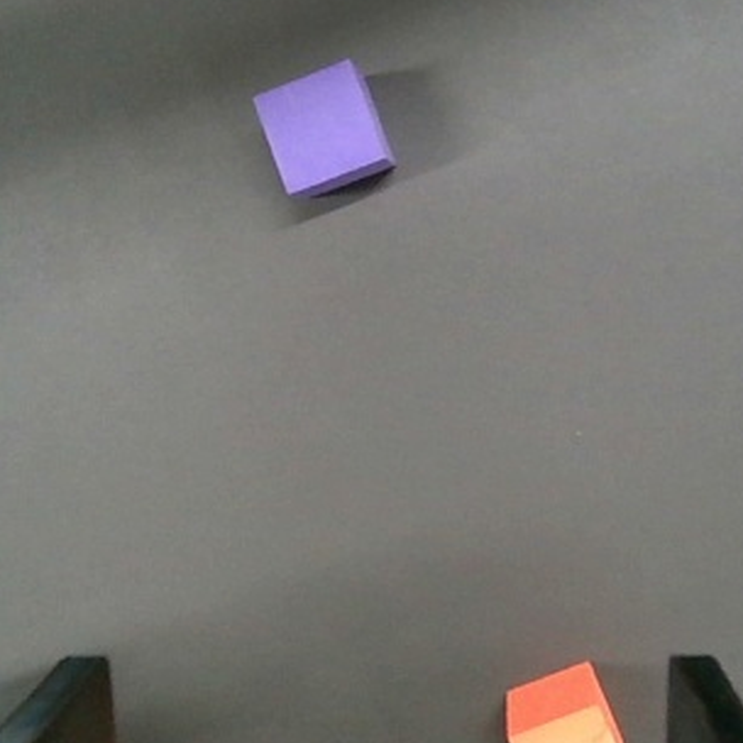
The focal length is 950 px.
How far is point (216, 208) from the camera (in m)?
0.62
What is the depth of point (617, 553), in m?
0.63
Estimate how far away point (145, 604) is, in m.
0.66
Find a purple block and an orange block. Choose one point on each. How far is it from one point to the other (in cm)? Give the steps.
Purple block: at (321, 120), depth ≈ 54.8 cm
Orange block: at (560, 724), depth ≈ 58.4 cm
Gap across the image ≈ 39.2 cm
Depth gap = 58.4 − 54.8 = 3.6 cm
Distance = √(gap across the image² + depth gap²) = √(39.2² + 3.6²) = 39.4 cm
